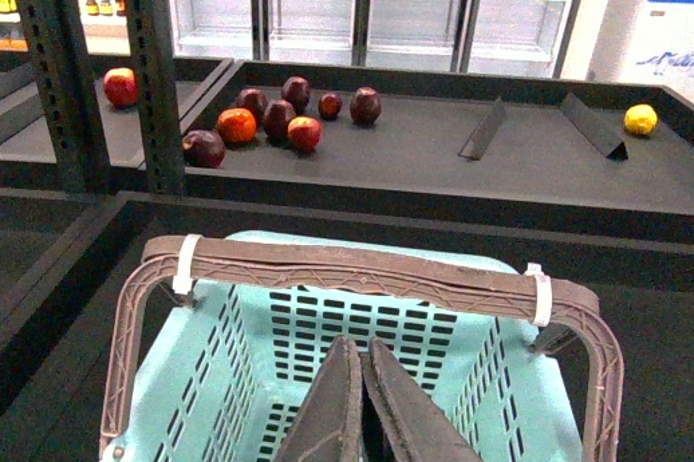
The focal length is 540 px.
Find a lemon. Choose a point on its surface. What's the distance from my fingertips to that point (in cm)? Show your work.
Where the fingertips would meet: at (354, 351), depth: about 10.2 cm
Lemon: at (642, 118), depth: about 126.2 cm
Forward = object depth - fingertip depth = 126.2 - 10.2 = 116.0 cm
Right of the fingertips: about 78.9 cm
Down from the fingertips: about -30.7 cm
Straight-line distance = sqrt(forward^2 + right^2 + down^2) = sqrt(116.0^2 + 78.9^2 + (-30.7)^2) = 143.6 cm
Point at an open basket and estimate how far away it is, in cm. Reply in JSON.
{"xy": [189, 435], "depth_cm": 41.2}
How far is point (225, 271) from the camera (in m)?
0.308
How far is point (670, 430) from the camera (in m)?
0.566
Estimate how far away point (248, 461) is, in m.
0.523
